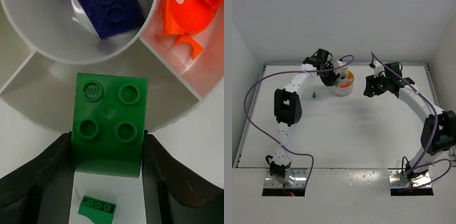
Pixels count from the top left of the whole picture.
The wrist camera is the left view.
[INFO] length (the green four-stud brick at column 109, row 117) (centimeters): 4.6
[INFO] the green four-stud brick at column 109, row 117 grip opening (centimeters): 3.2
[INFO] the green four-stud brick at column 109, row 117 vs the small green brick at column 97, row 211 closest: green four-stud brick
